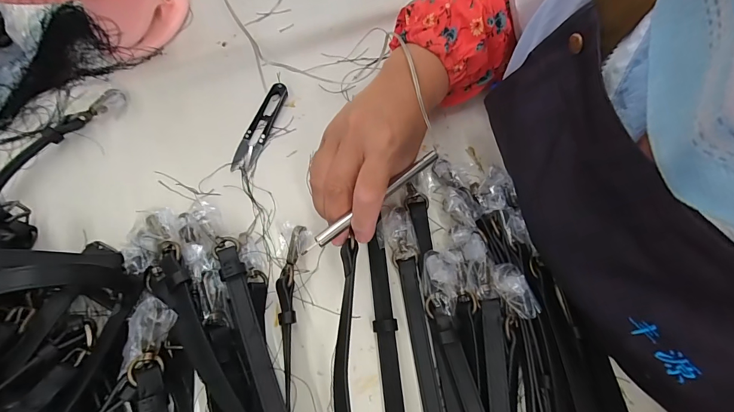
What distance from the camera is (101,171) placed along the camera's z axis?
0.352 m

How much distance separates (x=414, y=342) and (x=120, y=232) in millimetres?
286

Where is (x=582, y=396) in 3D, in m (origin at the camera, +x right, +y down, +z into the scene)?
(0.168, 0.148, 0.280)

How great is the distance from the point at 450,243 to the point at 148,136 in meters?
0.318

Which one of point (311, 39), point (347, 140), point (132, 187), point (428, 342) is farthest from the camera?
point (311, 39)

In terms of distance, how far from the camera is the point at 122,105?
35.6 centimetres

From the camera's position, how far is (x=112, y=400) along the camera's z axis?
0.258m

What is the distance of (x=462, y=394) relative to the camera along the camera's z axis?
28.5cm

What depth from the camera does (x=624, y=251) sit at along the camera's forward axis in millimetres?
205

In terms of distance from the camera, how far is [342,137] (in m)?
0.263

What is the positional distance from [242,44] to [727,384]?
46.0 centimetres

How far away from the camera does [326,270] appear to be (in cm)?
32.8

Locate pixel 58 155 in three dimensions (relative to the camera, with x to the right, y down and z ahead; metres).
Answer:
(-0.302, -0.050, 0.352)

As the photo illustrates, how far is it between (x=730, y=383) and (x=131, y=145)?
477 millimetres

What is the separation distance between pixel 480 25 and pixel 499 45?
0.105 feet

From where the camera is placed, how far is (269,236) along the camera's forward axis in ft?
1.103

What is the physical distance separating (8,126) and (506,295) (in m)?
0.485

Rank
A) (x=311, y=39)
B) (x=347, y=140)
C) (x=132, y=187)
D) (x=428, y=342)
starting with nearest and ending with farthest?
(x=347, y=140)
(x=428, y=342)
(x=132, y=187)
(x=311, y=39)

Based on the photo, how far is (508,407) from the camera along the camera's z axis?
0.909 feet

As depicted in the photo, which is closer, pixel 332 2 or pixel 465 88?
pixel 465 88

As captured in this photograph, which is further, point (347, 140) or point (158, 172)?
point (158, 172)

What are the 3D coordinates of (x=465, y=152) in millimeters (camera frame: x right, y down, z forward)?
(100, -54, 364)

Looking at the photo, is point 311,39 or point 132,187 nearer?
point 132,187
